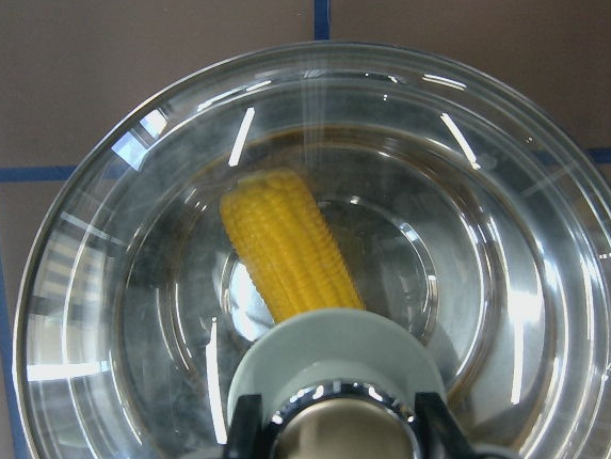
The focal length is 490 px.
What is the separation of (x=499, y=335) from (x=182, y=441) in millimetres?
180

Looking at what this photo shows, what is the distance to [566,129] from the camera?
0.326m

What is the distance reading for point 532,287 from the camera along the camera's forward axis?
22.9cm

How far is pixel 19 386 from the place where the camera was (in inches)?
7.48

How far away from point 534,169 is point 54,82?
1.002ft

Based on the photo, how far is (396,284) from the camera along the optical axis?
1.004ft

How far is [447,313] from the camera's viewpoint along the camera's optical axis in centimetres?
30.2

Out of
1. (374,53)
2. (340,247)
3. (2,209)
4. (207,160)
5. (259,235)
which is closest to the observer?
(374,53)

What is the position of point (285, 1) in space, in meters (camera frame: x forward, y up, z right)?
(0.321, 0.148, -0.013)

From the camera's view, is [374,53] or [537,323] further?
[537,323]

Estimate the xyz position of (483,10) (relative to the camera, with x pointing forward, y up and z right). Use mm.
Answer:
(317, 141, 114)

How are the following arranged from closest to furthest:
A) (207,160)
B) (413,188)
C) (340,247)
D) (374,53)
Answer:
(374,53) → (207,160) → (413,188) → (340,247)

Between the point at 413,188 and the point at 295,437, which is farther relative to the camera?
the point at 413,188

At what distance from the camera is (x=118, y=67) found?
331 mm

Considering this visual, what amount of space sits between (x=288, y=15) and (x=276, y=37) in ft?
0.052

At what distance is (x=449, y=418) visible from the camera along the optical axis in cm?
13.6

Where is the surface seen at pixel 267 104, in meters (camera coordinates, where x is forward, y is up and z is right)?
(0.202, 0.051, -0.016)

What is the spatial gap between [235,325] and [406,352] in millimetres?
154

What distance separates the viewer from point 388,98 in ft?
0.658

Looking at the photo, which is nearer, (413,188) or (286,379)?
(286,379)

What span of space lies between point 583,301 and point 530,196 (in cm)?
4.8

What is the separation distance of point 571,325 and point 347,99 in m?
0.133

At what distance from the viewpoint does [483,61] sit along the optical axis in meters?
0.322
